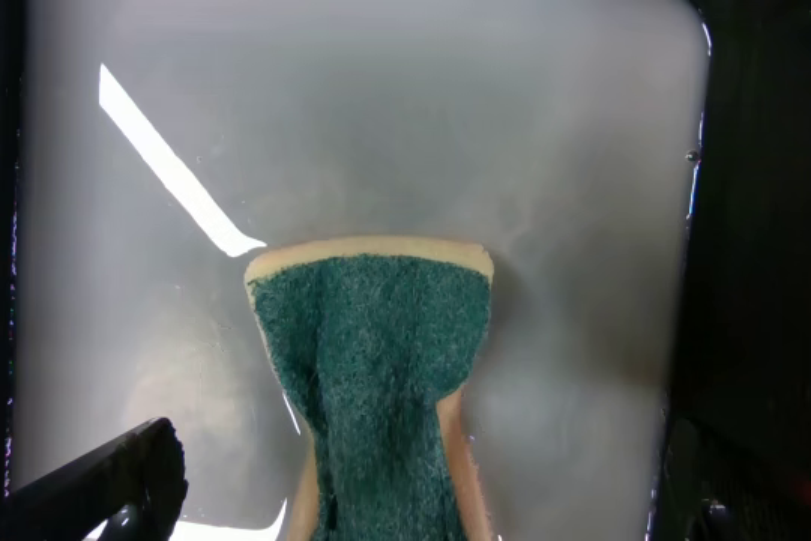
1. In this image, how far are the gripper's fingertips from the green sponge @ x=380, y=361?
approximately 20 mm
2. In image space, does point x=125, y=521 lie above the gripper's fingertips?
no
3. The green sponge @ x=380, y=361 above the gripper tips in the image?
yes
